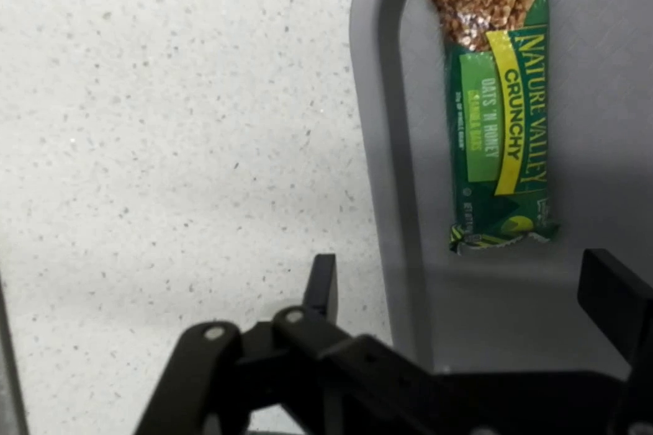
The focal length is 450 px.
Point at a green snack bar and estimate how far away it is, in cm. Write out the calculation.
Location: (497, 45)
Edges: (449, 126), (547, 119)
Span in the image = sqrt((547 - 449)^2 + (126 - 119)^2) = 98 px
True span: about 3.9 cm
Distance from the camera = focal length * true span / span in the image = 450 * 3.9 / 98 = 17.9 cm
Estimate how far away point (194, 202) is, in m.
0.231
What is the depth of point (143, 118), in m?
0.218
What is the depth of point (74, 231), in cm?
23.9
